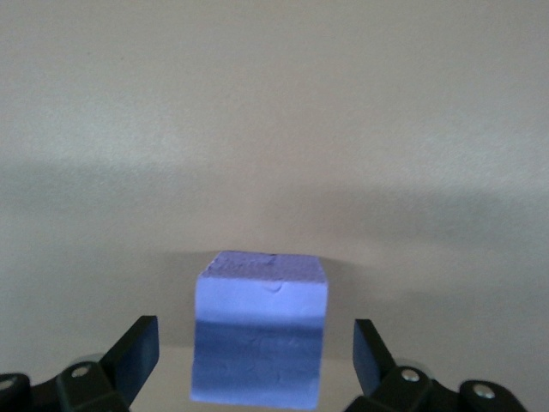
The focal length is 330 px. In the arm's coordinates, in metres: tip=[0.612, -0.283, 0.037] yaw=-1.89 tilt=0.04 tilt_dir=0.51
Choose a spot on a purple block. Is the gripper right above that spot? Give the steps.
Purple block: pixel (260, 331)
Going straight down, the gripper lands at: (256, 335)
Offset right in the image: about 0.004 m
Offset up in the image: about 0.010 m
Image right, in the arm's axes = (cos(yaw), sin(yaw)) = (cos(-1.89), sin(-1.89)) = (-0.314, -0.949)
Image up, in the arm's axes = (-sin(yaw), cos(yaw)) = (0.949, -0.314)
Move = offset right * image right + offset up * image up = 0.004 * (-0.314, -0.949) + 0.010 * (0.949, -0.314) = (0.008, -0.007) m
Target = tip + move = (0.612, -0.283) + (0.008, -0.007) = (0.620, -0.290) m
Distance to move = sqrt(0.008^2 + (-0.007)^2) = 0.011 m
Lined up (within 0.02 m)? 0.011 < 0.02, so yes
